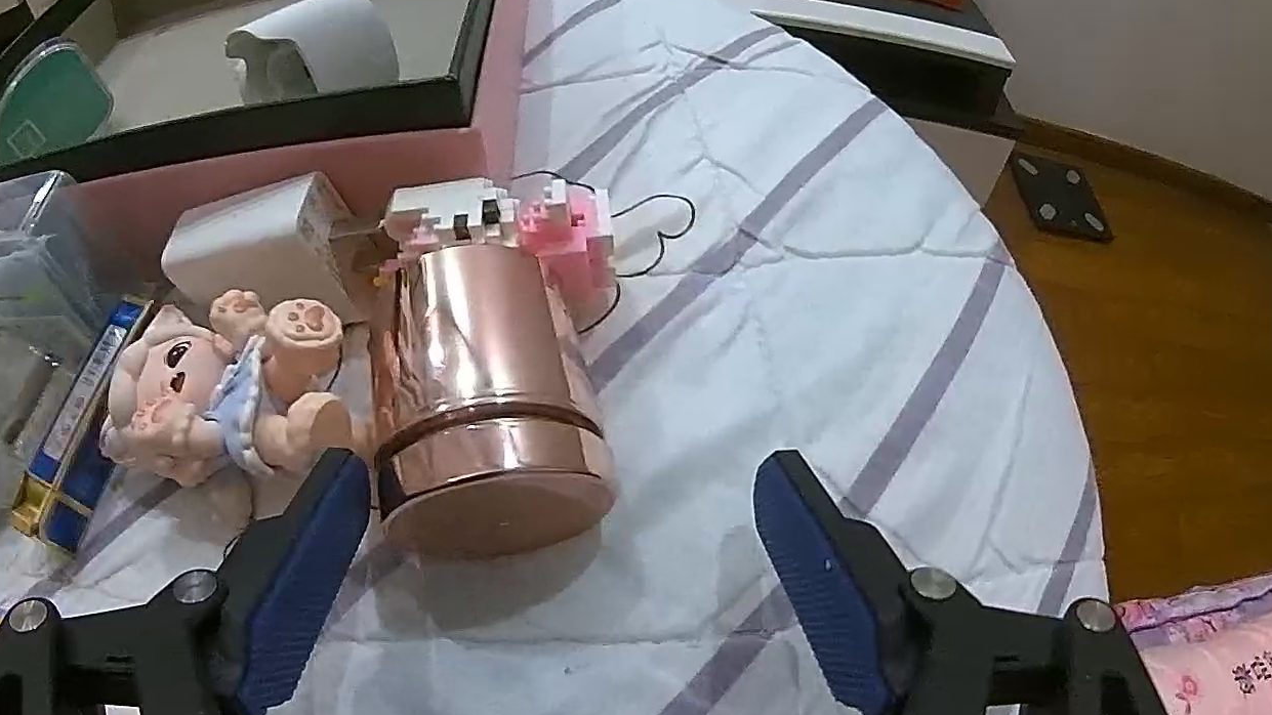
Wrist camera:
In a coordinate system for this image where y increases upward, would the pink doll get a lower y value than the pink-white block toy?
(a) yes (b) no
a
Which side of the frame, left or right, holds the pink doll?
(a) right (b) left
b
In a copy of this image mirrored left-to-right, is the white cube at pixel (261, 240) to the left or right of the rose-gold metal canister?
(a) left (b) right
b
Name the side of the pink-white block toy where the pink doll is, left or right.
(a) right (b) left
b
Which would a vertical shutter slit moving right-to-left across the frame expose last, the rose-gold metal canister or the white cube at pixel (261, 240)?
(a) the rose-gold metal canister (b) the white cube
b
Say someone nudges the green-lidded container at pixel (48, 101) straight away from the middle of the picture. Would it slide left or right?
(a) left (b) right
a
